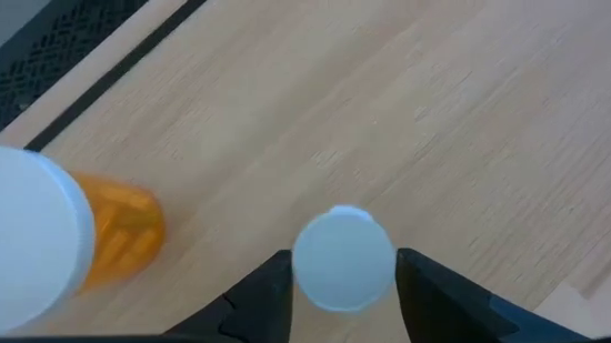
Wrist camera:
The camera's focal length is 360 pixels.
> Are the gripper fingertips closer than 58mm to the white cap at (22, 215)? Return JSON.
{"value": false}
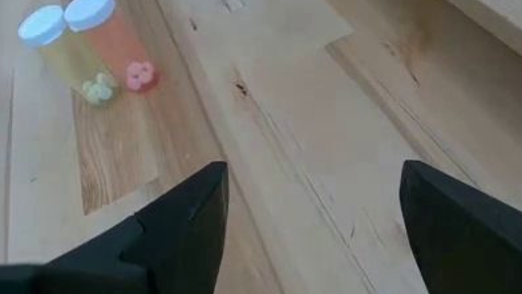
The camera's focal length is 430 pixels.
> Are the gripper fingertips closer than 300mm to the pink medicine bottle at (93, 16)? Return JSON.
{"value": true}
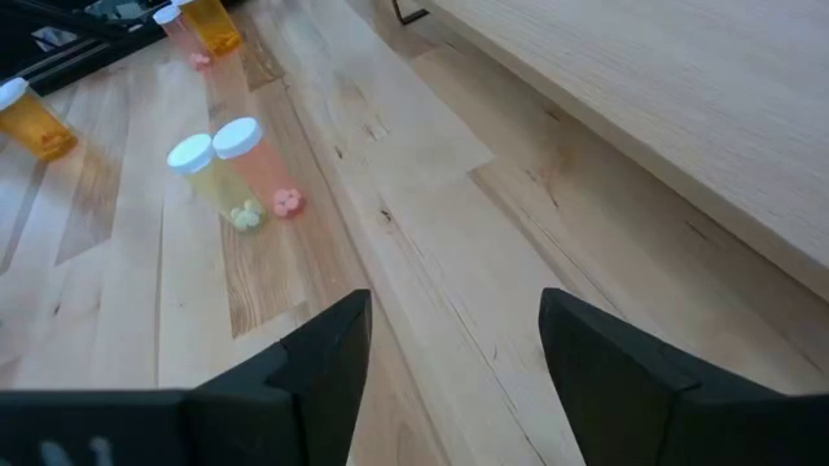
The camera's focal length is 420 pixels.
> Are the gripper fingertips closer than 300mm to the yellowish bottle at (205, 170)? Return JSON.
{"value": true}
